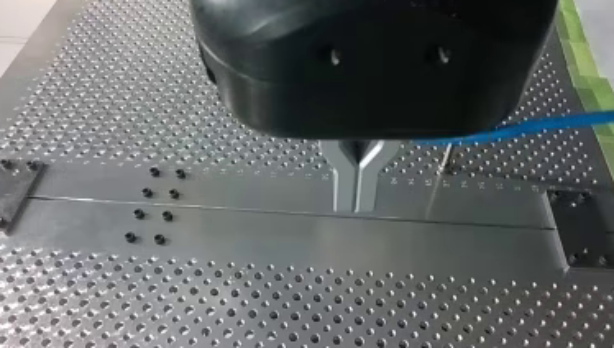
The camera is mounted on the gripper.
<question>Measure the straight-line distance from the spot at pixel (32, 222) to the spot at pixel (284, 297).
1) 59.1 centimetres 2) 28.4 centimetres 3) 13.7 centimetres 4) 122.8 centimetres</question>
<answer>2)</answer>
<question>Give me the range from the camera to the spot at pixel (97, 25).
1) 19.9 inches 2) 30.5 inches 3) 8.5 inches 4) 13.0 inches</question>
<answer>2)</answer>
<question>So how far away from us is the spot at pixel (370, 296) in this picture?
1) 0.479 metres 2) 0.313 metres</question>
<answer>1)</answer>
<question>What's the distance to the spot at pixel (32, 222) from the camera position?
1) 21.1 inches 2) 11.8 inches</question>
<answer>1)</answer>
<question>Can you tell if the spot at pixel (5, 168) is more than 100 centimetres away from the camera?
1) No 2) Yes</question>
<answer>1)</answer>
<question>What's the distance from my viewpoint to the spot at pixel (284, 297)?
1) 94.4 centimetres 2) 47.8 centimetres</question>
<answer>2)</answer>
